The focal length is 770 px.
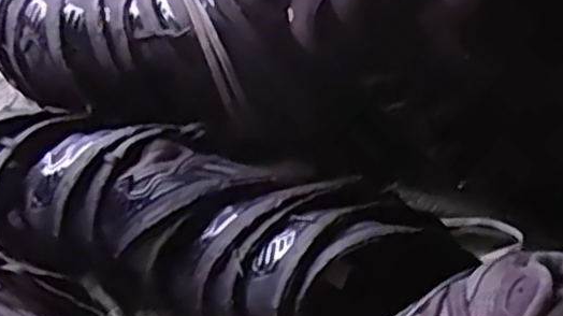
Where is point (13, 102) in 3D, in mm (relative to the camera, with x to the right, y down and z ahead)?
(-322, -66, 946)

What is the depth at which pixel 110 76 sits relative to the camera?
0.79 m

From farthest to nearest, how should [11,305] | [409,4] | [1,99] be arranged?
[1,99], [11,305], [409,4]

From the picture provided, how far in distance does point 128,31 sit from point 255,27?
0.425 feet

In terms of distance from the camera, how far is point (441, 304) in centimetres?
36.6

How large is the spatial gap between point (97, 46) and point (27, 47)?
84 mm

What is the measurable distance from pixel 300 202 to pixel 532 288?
414 millimetres

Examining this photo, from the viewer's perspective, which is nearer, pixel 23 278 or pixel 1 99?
pixel 23 278

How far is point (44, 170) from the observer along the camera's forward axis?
77.1 centimetres

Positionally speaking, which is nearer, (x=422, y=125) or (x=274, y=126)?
(x=422, y=125)

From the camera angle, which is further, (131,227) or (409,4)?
(131,227)

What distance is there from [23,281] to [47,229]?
0.240 feet

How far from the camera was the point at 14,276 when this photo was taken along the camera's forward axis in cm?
70.4

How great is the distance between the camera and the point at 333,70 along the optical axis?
0.74 meters

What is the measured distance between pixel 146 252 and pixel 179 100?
0.537 ft

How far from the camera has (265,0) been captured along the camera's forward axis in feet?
2.63

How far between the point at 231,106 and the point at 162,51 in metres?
0.09

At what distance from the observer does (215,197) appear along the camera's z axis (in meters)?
0.73

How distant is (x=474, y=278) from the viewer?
0.37m

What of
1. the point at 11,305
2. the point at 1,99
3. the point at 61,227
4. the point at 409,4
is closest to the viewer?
the point at 409,4

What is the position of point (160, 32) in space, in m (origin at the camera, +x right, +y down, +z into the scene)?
(-0.121, -0.126, 0.784)

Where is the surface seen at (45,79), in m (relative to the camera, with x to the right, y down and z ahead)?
(-0.245, -0.082, 0.816)

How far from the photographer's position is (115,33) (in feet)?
2.60
